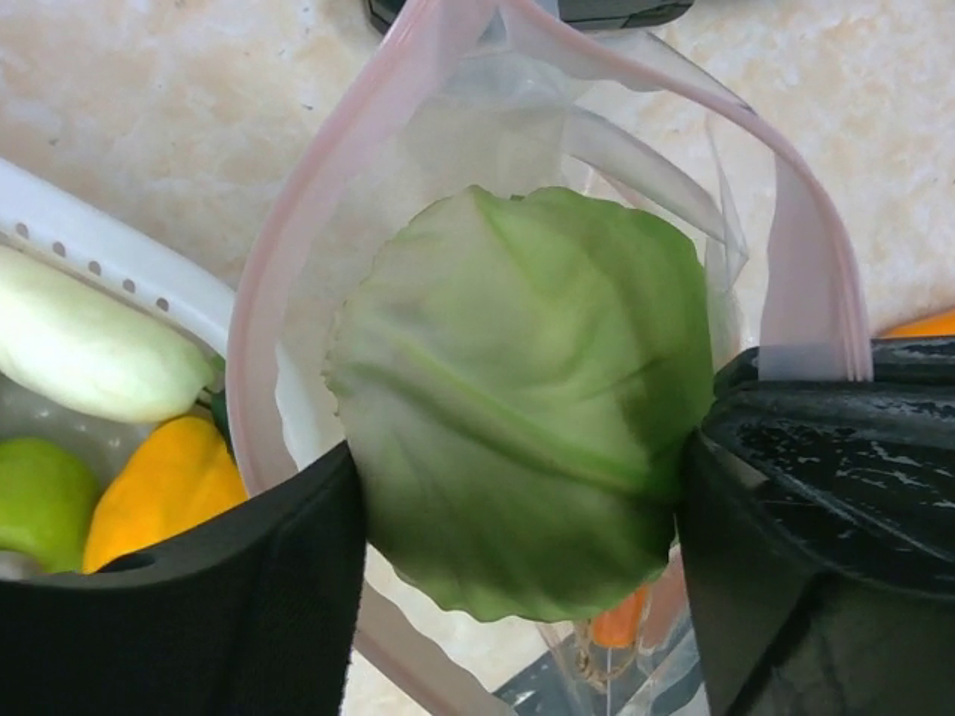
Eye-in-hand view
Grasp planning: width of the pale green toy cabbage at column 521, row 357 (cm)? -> About 6.7 centimeters
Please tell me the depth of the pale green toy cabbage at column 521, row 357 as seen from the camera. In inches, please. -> About 4.3 inches
